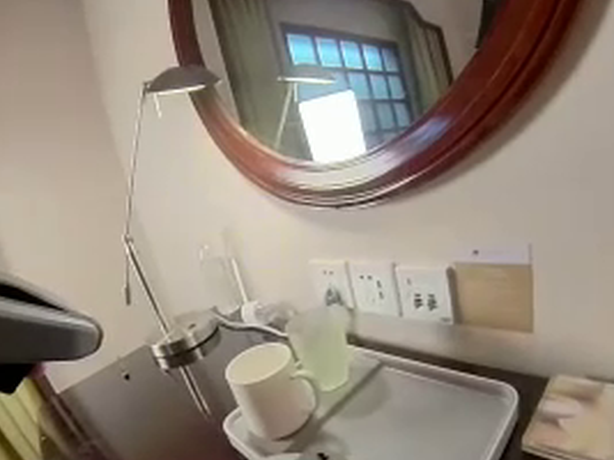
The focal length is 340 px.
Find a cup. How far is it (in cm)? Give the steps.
Position in the image: (265, 389)
Edges: (248, 351), (295, 433)
Span in pixels = √((295 - 248)² + (433 - 351)²) = 95 px
True span ≈ 11.5 cm
Depth = focal length · true span / span in pixels = 340 · 11.5 / 95 = 41.2 cm
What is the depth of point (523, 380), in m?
0.400
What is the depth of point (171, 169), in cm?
95.3
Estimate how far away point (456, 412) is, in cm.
36.9
